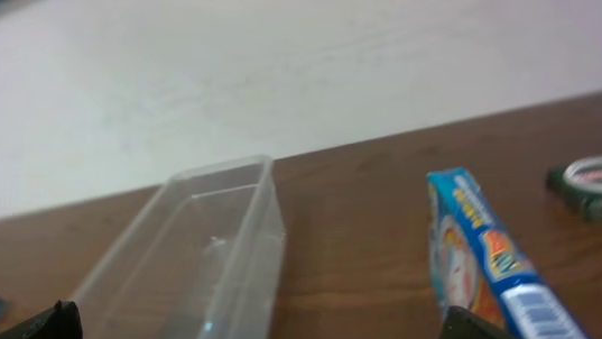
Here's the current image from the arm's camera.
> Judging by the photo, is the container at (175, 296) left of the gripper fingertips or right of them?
left
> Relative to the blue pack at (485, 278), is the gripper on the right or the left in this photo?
left
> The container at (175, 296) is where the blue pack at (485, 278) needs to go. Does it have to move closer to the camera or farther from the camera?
farther
